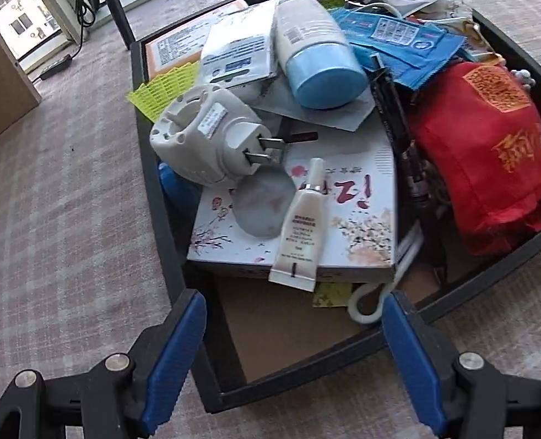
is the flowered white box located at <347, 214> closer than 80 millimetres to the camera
No

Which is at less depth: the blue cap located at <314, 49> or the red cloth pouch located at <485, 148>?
red cloth pouch

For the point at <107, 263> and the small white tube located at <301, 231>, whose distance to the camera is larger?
point at <107, 263>

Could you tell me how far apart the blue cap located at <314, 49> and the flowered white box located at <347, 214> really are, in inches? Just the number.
3.7

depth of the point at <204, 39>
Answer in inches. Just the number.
10.5

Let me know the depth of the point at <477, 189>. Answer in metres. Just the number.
0.146

